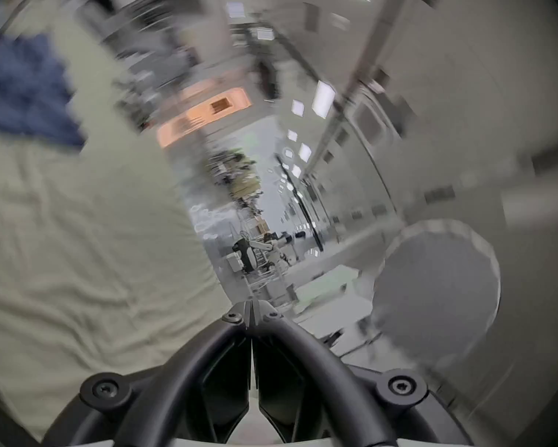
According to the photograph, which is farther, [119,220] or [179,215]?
[179,215]

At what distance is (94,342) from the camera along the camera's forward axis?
246 millimetres

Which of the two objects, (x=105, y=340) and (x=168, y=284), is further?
(x=168, y=284)

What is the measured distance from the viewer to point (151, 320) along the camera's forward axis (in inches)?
18.08

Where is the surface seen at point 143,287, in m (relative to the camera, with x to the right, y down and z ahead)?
(-0.374, 0.186, 0.490)

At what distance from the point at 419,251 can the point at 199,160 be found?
5.261 m

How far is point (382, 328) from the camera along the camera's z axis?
1.137m

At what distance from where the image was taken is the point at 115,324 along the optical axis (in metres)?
0.325

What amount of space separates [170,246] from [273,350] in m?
0.811

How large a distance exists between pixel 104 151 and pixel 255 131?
6.885 m

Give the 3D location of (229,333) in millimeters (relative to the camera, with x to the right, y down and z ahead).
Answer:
(-19, 45, 76)

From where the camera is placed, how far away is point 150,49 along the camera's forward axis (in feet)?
3.276

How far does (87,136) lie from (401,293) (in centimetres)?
164.1

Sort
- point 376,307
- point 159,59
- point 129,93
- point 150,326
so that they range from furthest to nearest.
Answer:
1. point 159,59
2. point 376,307
3. point 129,93
4. point 150,326

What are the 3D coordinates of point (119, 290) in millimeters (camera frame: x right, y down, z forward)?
(-373, 168, 386)

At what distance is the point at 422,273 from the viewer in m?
1.044

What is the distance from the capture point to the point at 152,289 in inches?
20.86

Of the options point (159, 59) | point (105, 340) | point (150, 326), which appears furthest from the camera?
point (159, 59)

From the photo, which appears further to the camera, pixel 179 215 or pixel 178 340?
pixel 179 215

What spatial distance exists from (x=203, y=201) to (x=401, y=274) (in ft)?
12.179

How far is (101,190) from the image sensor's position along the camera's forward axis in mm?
431

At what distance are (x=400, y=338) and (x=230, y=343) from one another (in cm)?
138.1

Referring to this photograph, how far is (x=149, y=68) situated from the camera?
1780 millimetres
